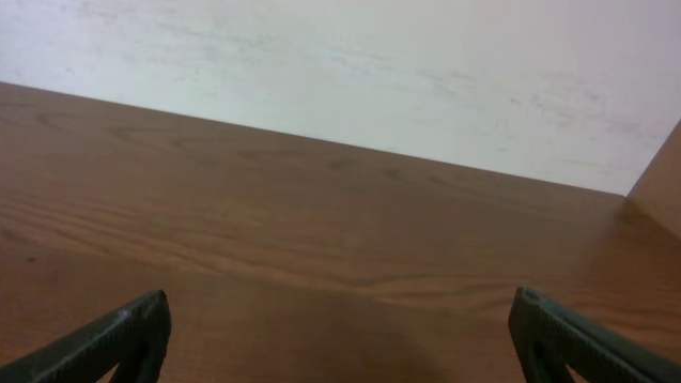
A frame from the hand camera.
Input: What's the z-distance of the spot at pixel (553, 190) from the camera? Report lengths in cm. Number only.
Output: 61.6
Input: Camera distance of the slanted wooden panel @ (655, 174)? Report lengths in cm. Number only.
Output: 60.8
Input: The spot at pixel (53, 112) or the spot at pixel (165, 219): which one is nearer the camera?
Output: spot at pixel (165, 219)
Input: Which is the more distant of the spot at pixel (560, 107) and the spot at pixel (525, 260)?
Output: spot at pixel (560, 107)
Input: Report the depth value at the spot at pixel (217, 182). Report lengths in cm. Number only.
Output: 44.6
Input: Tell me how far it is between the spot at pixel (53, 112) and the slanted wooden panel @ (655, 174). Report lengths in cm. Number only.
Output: 100.3
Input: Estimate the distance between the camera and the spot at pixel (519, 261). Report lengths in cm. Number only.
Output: 41.9
